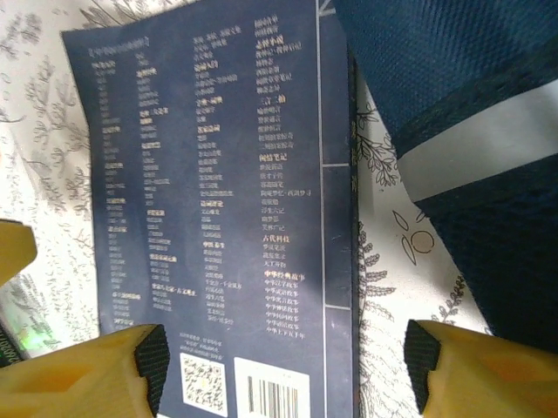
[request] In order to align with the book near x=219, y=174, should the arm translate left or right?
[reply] Left, as far as I can tell.
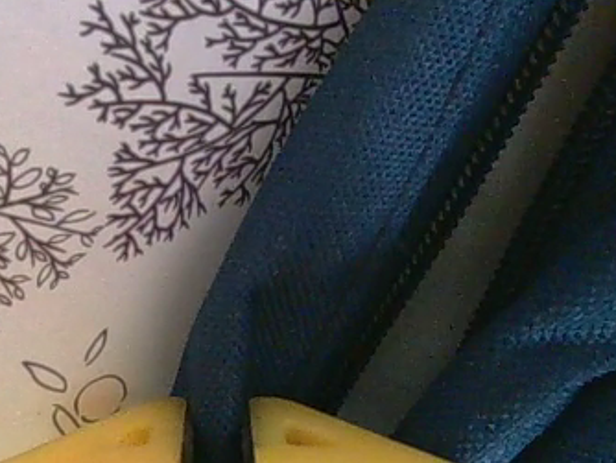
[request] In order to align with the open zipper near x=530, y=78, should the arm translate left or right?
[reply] Right, as far as I can tell.
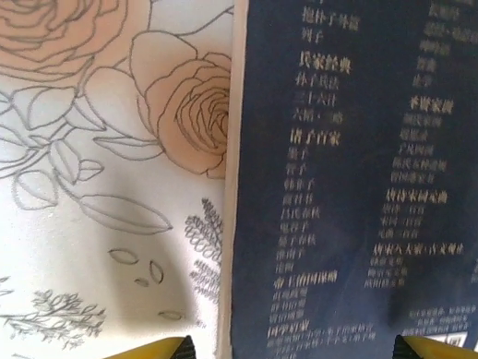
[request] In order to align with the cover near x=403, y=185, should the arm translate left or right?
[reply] Right, as far as I can tell.
